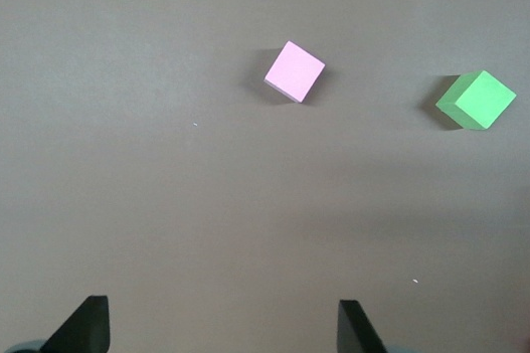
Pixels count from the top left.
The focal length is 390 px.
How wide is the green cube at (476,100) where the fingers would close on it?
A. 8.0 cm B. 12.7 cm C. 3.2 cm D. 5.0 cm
A
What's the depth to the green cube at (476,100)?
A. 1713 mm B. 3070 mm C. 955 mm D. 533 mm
D
